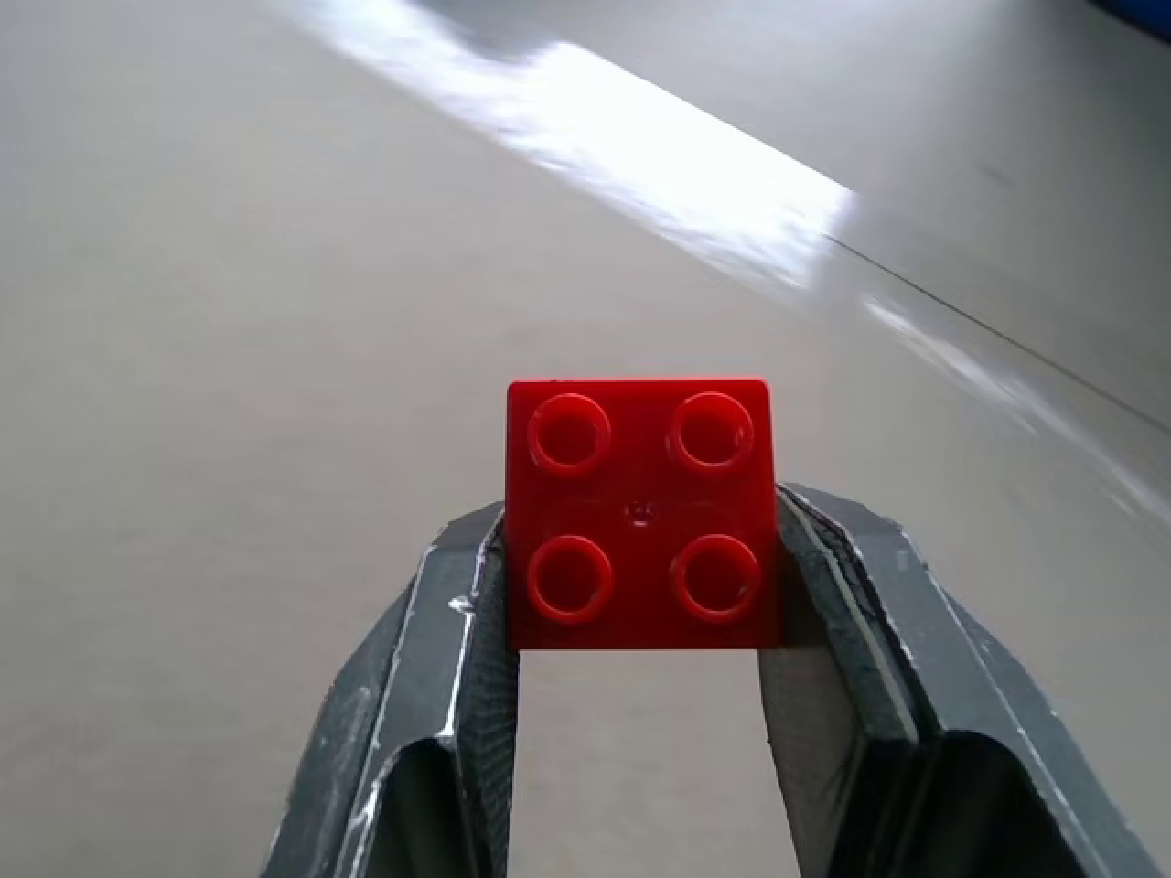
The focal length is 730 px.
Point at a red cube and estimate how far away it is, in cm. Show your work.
Position in the image: (641, 494)
Edge pixels: (505, 513), (776, 513)
Span in pixels = 776 − 505 = 271 px
Physical span ≈ 3.1 cm
Depth = focal length × physical span ÷ span in pixels = 730 × 3.1 ÷ 271 = 8.4 cm
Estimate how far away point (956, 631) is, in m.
0.062
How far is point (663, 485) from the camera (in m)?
0.083
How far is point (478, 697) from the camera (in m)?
0.066
